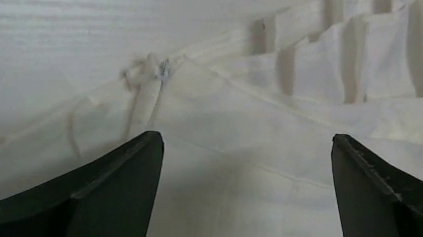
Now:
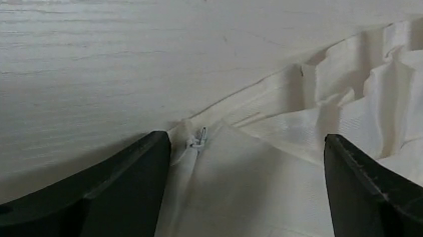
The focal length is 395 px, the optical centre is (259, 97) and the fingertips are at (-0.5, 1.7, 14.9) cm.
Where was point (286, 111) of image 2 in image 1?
[246, 55]
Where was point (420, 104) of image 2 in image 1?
[383, 64]
